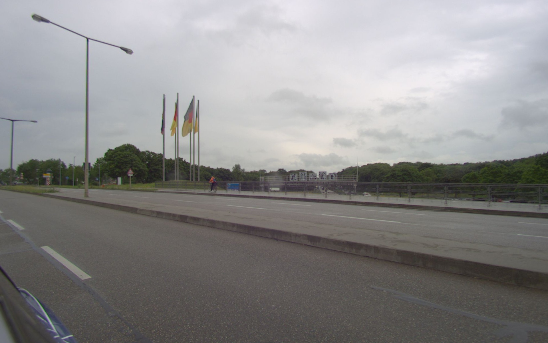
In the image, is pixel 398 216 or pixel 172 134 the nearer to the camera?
pixel 398 216

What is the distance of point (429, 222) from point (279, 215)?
17.1 feet

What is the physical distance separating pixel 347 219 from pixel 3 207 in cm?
1773

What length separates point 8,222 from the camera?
9.65 m

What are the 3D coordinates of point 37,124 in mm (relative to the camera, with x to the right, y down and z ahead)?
(-35839, -6927, 43958)

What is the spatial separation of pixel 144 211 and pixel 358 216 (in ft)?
27.2

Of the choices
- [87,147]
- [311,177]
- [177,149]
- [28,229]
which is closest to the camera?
[28,229]

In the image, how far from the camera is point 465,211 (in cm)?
1403

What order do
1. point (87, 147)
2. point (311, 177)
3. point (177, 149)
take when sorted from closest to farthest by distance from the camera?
point (87, 147)
point (311, 177)
point (177, 149)

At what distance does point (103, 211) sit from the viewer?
12.3m

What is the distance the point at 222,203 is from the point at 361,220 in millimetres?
10100

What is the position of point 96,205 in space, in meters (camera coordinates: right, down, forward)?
(-8.69, 1.71, 14.28)

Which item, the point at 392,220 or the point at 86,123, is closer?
the point at 392,220

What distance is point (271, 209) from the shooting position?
45.3ft

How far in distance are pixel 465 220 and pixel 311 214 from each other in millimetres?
5562

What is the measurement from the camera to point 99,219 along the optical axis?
10.0 meters

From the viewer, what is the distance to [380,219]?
402 inches

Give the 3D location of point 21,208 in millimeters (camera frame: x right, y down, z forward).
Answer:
(-12792, 1888, 14675)

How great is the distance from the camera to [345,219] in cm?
983

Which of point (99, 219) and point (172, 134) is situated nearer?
point (99, 219)

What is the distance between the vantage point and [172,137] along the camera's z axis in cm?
6837

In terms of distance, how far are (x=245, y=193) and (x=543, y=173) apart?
6896 cm

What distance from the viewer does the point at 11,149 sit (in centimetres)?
4149
